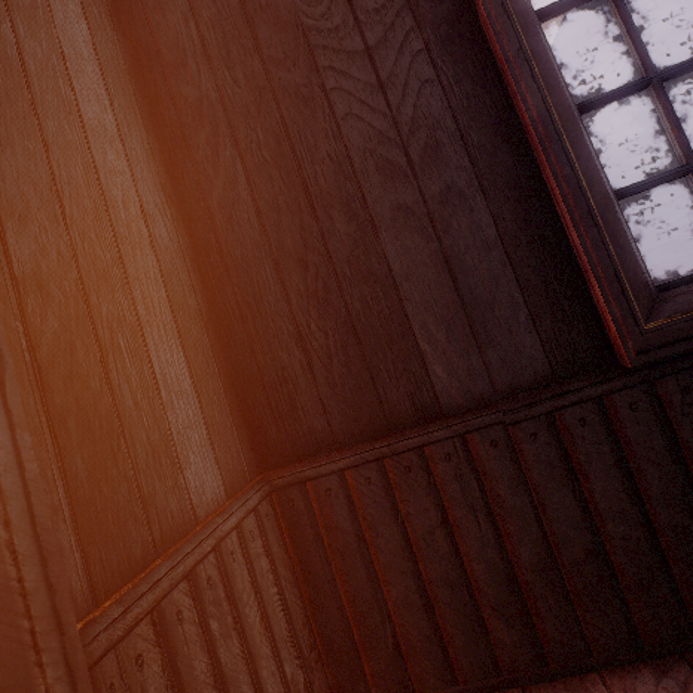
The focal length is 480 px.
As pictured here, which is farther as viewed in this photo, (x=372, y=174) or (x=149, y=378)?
(x=372, y=174)

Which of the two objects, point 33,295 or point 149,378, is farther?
point 149,378

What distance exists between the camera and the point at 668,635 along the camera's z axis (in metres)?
1.57

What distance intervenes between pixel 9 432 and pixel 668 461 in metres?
1.75

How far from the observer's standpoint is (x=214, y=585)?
4.16 feet

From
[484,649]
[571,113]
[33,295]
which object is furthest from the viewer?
[484,649]

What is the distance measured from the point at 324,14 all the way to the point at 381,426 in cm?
158

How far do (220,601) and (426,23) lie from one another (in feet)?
6.53

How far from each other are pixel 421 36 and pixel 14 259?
5.07ft

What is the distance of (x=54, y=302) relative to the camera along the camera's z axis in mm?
1057

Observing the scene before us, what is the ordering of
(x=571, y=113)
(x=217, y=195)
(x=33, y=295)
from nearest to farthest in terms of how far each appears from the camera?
1. (x=33, y=295)
2. (x=571, y=113)
3. (x=217, y=195)

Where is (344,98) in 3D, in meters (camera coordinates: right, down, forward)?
(-0.01, -0.95, 1.73)

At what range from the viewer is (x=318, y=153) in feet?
5.75

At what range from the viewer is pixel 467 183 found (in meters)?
1.67

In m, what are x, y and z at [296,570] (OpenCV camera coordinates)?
(-0.18, 0.78, 1.77)

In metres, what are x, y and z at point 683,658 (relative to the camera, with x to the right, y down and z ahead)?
(1.01, 0.92, 1.55)

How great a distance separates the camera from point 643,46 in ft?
5.10

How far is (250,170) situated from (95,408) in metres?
1.11

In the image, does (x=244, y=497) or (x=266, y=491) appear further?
(x=266, y=491)

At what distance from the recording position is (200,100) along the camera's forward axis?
1828 mm

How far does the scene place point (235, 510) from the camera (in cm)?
149

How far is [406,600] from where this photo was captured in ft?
5.59

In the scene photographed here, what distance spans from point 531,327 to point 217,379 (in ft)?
3.67
